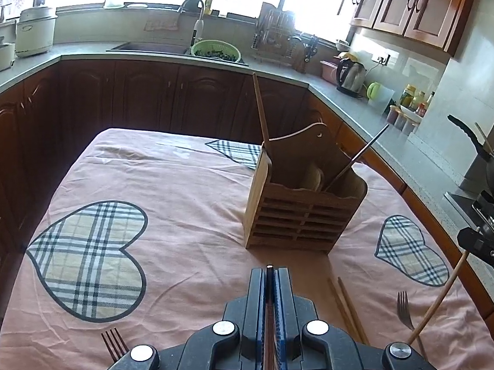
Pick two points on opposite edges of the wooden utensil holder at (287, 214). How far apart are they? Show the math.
True size ≈ 18.7 cm
Edges: (302, 249), (310, 125)
Size in pixels = √((310 - 302)² + (249 - 125)²) = 124 px
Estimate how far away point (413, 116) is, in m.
1.07
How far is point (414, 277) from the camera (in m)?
0.44
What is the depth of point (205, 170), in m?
0.51
